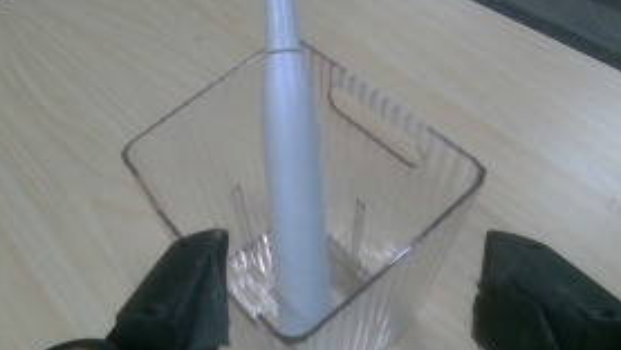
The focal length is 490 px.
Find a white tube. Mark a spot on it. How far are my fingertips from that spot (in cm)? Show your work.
Where the fingertips would meet: pixel (346, 268), depth ≈ 11.2 cm
White tube: pixel (290, 133), depth ≈ 19.9 cm
Forward = object depth - fingertip depth = 19.9 - 11.2 = 8.7 cm
Right of the fingertips ≈ -1.6 cm
Down from the fingertips ≈ -4.9 cm
Straight-line distance = √(forward² + right² + down²) = √(8.7² + (-1.6)² + (-4.9)²) = 10.1 cm
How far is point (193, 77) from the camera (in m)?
0.38
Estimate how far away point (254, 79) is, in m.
0.21
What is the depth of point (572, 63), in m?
0.38
